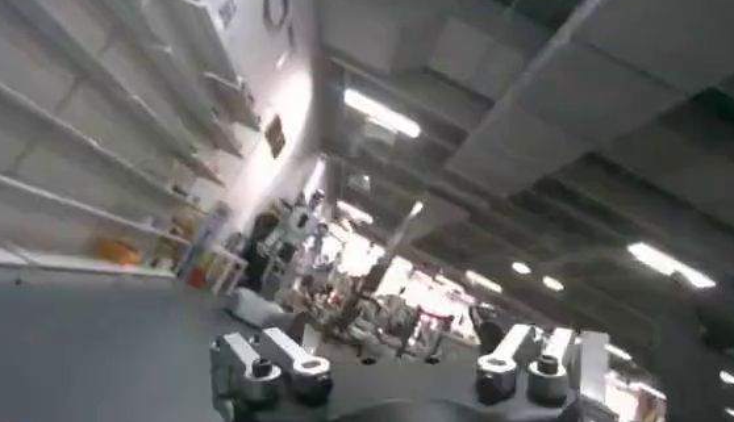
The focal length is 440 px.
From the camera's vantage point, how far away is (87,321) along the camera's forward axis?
2108 millimetres

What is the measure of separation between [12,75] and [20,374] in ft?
3.957

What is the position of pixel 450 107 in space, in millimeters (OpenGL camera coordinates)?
(990, 1228, -5168)

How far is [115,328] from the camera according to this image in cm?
223.0

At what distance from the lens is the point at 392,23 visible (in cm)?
449.7

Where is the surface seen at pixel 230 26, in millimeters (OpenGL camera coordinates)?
(-998, 1347, -3206)

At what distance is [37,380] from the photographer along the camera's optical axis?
136.2 centimetres

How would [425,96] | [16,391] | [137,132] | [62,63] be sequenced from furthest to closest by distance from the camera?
[425,96], [137,132], [62,63], [16,391]

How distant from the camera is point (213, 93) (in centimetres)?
357.0

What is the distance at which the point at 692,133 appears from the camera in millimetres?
3617

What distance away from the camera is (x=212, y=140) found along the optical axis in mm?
3984

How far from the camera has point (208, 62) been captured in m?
3.044

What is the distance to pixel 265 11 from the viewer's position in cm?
360.5

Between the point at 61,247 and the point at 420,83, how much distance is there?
13.241 ft

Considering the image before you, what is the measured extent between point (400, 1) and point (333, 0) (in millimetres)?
827

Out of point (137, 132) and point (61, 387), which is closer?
point (61, 387)

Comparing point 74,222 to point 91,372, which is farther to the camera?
point 74,222

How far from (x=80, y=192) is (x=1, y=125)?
80.1cm

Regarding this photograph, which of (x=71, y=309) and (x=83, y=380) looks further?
(x=71, y=309)

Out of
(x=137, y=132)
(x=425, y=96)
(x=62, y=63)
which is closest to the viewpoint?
(x=62, y=63)

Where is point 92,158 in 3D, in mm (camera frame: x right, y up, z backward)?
(-1603, 307, -2549)

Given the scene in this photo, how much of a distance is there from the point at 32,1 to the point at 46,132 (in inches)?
30.00

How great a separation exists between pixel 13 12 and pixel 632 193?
5.227 m
